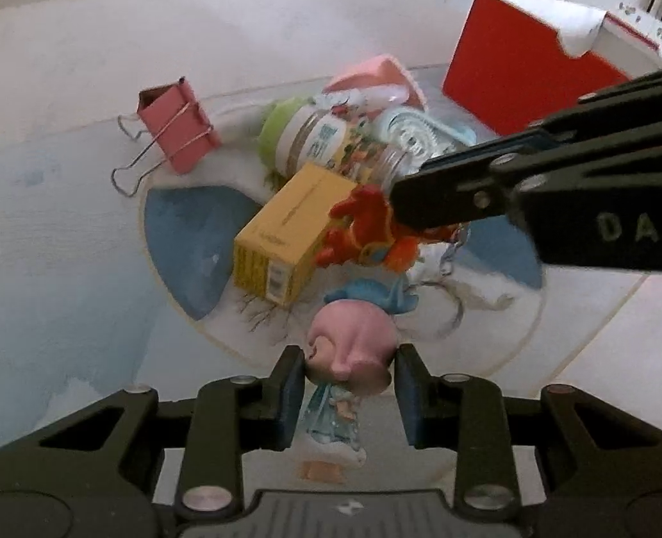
(1) At what distance from the camera does the pink-haired doll at x=348, y=360 appear? [centimetres] Number only.
Solution: 14.0
(2) how far apart the pink-haired doll at x=348, y=360 and point x=160, y=233
[centimetres] Number only.
Solution: 14.5
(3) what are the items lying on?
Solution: a pale surface with a blue and white printed design
(4) At what distance from the camera does point x=50, y=248 appear? [centimetres] Number only.
Solution: 21.8
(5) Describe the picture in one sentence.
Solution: A black gripper holds a small figure with pink hair above a pile of odds and ends, including a yellow box, a red toy figure, a green-capped jar and a pink binder clip.
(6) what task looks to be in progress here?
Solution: picking up a small toy figure
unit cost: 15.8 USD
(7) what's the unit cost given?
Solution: 15.8 USD
